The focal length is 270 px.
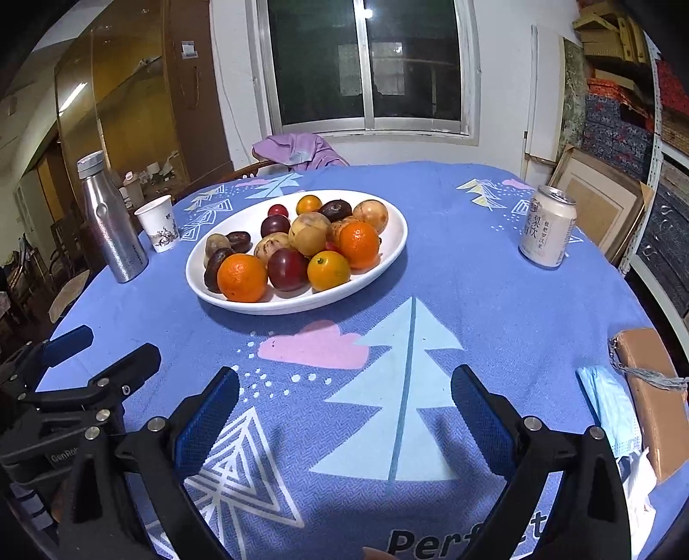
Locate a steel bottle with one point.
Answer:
(110, 224)

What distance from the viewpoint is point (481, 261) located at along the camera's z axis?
281 millimetres

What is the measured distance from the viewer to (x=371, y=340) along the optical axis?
8.37 inches

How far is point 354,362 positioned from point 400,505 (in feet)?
0.368

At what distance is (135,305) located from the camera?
27.5 centimetres

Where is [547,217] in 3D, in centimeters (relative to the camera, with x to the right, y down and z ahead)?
(22.7, -8.7, 22.8)

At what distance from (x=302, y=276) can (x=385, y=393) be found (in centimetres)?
12.4

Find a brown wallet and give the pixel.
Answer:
(650,388)

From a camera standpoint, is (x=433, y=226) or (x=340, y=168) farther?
(x=340, y=168)

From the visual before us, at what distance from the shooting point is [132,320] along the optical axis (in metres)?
0.253

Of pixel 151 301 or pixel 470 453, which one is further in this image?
pixel 151 301

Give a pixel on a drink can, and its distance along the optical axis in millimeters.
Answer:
(547, 228), 234 millimeters

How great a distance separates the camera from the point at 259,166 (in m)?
1.106

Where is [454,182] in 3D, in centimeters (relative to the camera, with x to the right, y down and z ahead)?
(22.0, -22.7, 47.4)

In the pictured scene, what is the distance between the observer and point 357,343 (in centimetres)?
21.1

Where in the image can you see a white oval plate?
(388, 259)

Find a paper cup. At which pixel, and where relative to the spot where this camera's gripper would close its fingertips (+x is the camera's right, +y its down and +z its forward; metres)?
(158, 223), offset (-0.312, -0.153, 0.219)

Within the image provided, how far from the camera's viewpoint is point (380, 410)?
16.7 cm

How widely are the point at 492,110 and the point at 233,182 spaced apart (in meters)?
1.300

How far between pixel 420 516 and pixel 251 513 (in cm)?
10.2

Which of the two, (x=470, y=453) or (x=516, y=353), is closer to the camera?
(x=470, y=453)

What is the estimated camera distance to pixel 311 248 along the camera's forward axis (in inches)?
9.05
